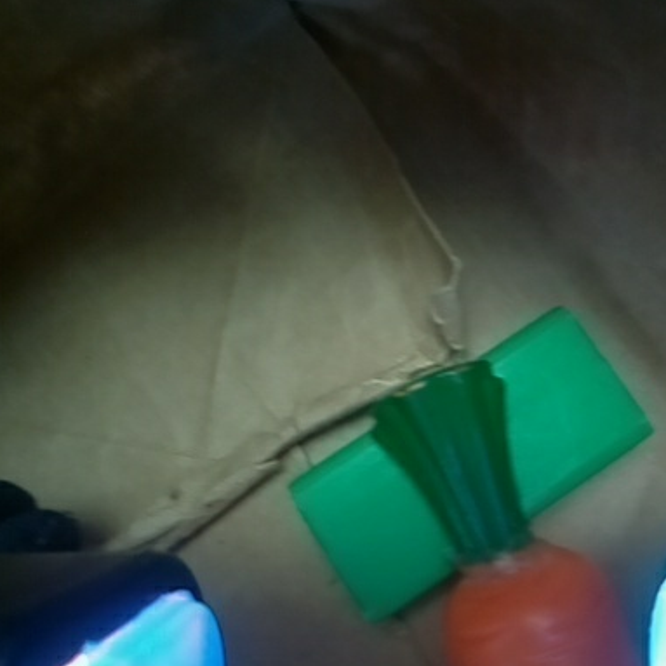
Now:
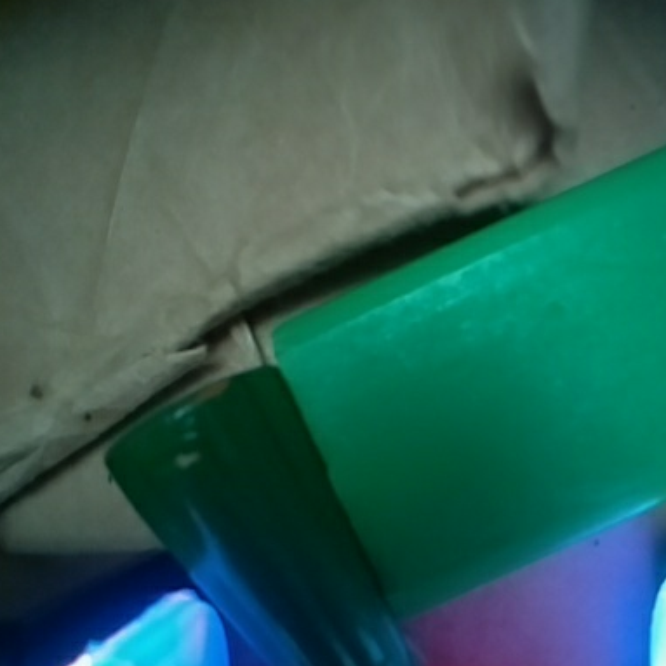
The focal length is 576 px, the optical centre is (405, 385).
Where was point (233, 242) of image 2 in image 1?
[288, 402]
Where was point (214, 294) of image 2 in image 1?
[283, 432]
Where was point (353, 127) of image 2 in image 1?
[352, 336]
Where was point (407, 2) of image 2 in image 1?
[377, 264]
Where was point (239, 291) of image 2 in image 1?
[297, 430]
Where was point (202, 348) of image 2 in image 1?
[275, 461]
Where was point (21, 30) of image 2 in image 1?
[143, 272]
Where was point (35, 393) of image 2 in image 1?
[173, 496]
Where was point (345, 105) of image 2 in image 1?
[346, 323]
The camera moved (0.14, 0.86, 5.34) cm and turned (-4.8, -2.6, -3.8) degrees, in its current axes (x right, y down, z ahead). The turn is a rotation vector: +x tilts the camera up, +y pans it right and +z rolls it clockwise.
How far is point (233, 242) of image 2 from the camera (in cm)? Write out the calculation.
In image 1: (288, 402)
Lens distortion: small
With the camera's turn undone = (288, 402) rotated by (4.8, 2.6, 3.8) degrees = (316, 347)
Shift in y = 347 - 242 = 105 px
Pixels from centre = 347 - 385 = -38 px
Depth = (focal length * move down - pixels from centre * move ahead) / shift = (576 * 0.86 - (-38) * 5.34) / 105 = (495.36 - (-202.92)) / 105 = 698.28 / 105 = 6.7 cm
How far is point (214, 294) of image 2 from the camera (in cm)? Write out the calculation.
In image 1: (283, 432)
Lens distortion: small
With the camera's turn undone = (283, 432) rotated by (4.8, 2.6, 3.8) degrees = (309, 376)
Shift in x = 309 - 214 = 95 px
Pixels from centre = 309 - 405 = -96 px
Depth = (focal length * move right - pixels from centre * move ahead) / shift = (576 * 0.14 - (-96) * 5.34) / 95 = (80.64 - (-512.64)) / 95 = 593.28 / 95 = 6.2 cm
